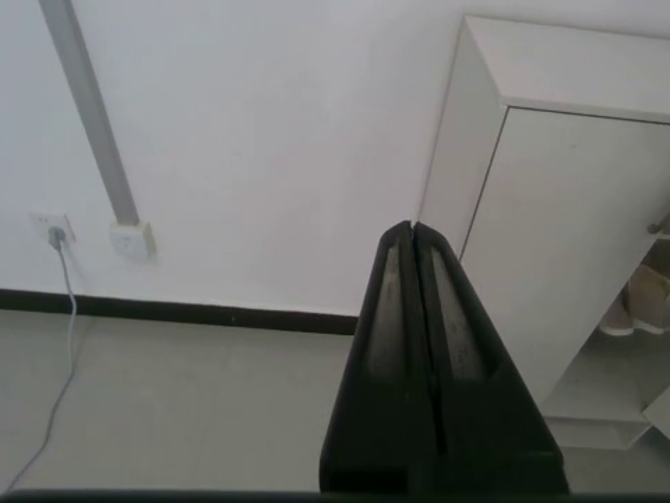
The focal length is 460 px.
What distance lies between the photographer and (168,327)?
3.827 ft

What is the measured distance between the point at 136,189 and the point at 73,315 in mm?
453

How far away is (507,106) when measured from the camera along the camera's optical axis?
0.44m

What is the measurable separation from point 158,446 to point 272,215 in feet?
1.73

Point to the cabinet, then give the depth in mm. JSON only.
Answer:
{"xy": [600, 70], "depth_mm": 506}

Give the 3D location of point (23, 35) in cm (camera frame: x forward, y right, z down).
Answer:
(73.7, -46.7, -32.5)

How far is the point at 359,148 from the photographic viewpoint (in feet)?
2.67

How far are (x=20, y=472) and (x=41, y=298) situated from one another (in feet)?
1.30

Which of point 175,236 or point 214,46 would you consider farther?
point 175,236

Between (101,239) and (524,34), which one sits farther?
(101,239)

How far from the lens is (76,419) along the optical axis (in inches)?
39.74

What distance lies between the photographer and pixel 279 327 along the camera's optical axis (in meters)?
1.17

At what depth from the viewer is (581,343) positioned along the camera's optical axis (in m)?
0.71

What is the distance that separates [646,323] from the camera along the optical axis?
769mm

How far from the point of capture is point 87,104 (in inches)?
30.66

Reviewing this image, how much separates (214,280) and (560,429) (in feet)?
2.78

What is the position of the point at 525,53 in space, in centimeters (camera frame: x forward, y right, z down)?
(53.0, 22.6, -23.5)
